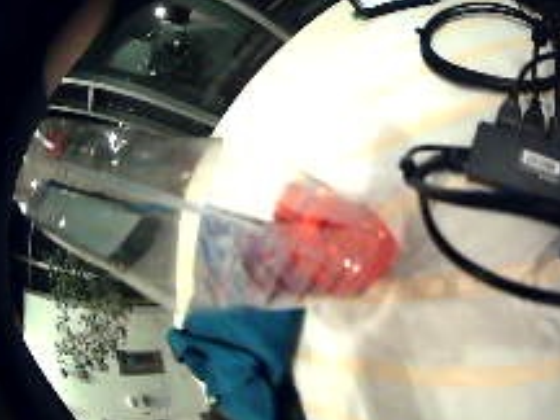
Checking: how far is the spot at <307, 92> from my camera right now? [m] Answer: 0.275 metres from the camera.
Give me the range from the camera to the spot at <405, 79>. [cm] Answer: I'd estimate 14.7 centimetres.
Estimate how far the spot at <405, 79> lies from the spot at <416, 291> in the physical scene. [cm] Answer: Close to 19.4 centimetres.
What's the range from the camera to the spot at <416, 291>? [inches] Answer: Approximately 4.1 inches.
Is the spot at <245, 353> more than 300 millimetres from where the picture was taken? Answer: nope
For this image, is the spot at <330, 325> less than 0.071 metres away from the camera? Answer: nope
